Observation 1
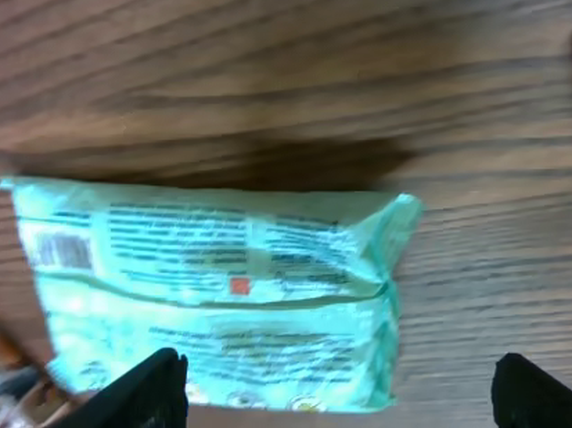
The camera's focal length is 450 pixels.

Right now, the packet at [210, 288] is 0.05 m from the gripper tips.
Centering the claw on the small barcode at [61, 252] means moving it 0.09 m to the left and 0.00 m up.
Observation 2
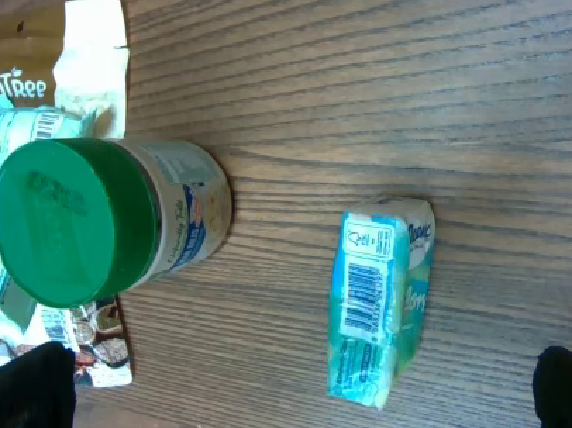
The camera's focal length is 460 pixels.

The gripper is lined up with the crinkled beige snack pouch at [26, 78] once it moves 0.17 m to the left and 0.03 m up.
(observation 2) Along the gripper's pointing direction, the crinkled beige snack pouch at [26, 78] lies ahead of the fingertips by 0.20 m.
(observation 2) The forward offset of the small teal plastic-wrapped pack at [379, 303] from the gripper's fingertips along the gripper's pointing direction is 0.06 m.
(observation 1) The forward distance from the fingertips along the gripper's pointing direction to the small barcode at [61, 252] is 0.04 m.
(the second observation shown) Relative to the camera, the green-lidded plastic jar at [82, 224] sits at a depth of 0.17 m.
